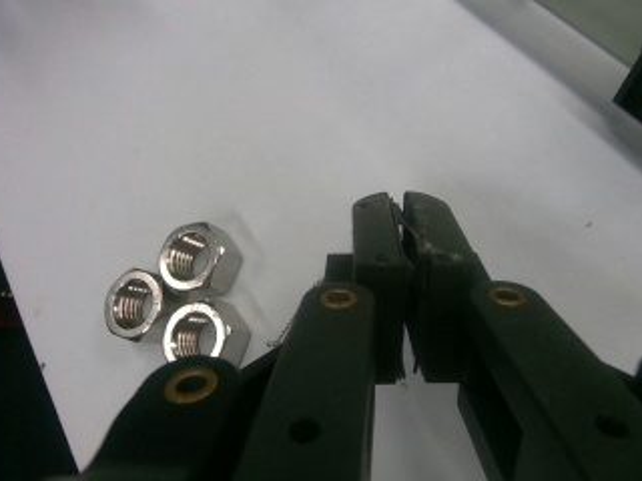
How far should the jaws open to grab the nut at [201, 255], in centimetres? 2.2
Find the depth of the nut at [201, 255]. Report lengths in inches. 5.4
